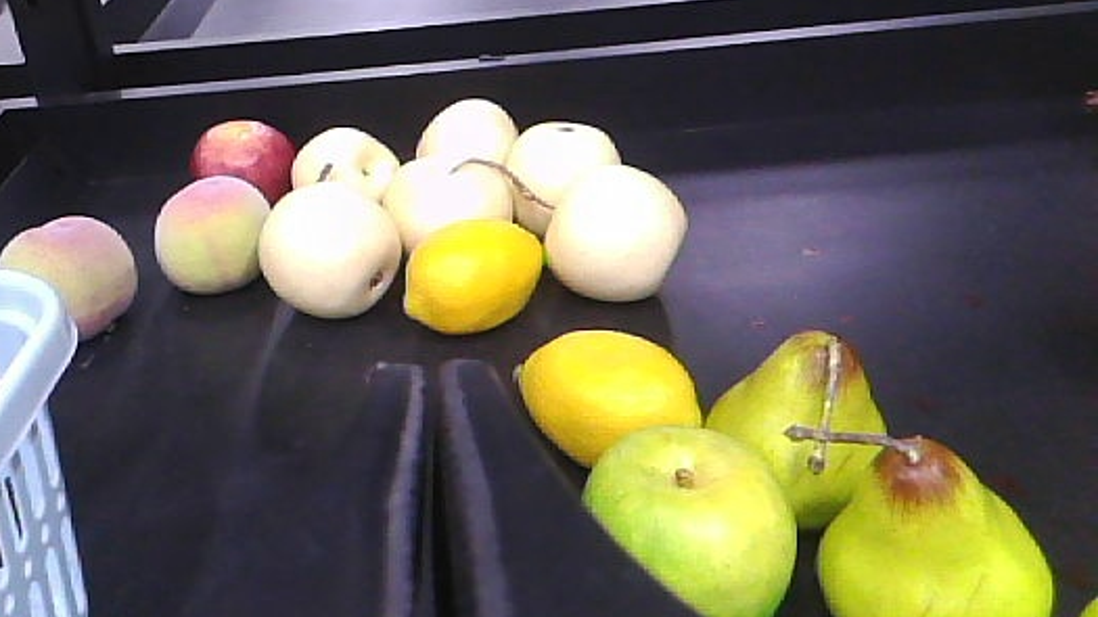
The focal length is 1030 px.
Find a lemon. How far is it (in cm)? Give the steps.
Position in the image: (473, 272)
Edge pixels: (406, 276), (538, 276)
Size in the image = 538 - 406 = 132 px
Actual size ≈ 7.8 cm
Depth = focal length × actual size / size in the image = 1030 × 7.8 / 132 = 60.9 cm
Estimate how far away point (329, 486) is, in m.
0.089
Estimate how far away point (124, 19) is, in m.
1.169
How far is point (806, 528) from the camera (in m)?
0.434
